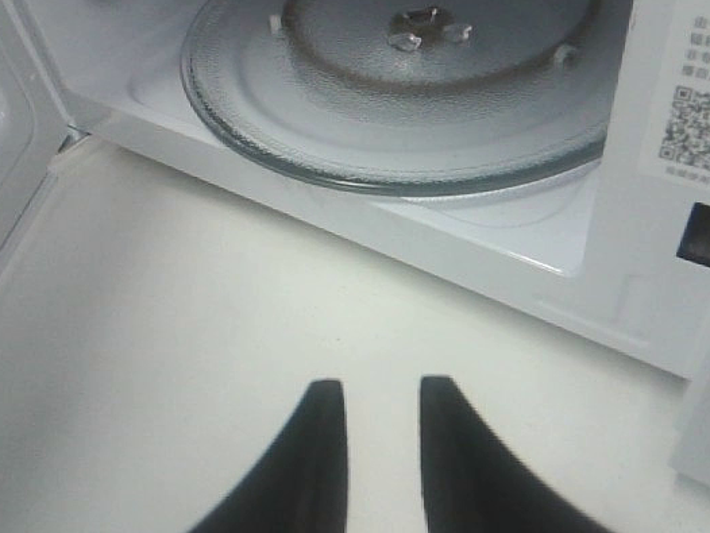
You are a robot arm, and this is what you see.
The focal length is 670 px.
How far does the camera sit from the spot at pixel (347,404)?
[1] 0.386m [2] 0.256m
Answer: 2
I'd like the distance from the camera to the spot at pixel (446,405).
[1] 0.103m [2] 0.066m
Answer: 1
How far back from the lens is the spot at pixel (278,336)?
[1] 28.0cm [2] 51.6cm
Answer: 1
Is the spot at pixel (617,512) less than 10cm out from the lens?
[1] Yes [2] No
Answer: 2
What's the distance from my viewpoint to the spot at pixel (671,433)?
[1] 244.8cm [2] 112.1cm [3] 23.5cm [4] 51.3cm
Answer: 3
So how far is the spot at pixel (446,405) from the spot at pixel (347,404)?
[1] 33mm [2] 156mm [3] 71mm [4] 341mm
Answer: 2
